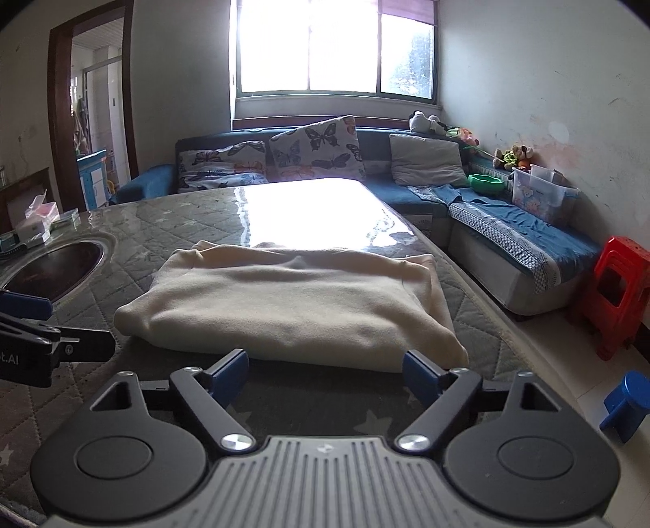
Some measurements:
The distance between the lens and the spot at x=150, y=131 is 1.77 metres.
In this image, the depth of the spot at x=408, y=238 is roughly 0.41 metres.
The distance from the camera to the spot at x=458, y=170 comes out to 2.03 metres.
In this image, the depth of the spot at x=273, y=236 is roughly 0.41 metres.
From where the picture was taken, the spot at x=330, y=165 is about 1.93 metres away.
